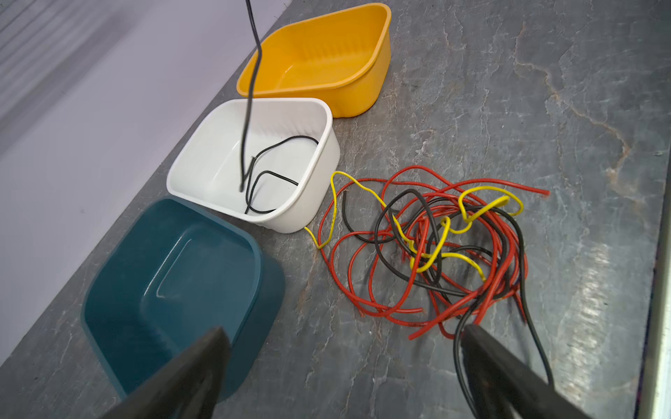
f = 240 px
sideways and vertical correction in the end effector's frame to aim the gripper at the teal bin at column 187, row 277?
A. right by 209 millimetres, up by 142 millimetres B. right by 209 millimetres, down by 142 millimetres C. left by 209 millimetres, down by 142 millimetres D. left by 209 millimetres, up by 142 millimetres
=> C
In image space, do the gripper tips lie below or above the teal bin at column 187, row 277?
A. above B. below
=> B
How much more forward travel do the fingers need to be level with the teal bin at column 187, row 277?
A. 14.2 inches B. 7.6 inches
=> B
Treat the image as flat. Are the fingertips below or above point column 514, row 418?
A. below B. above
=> B
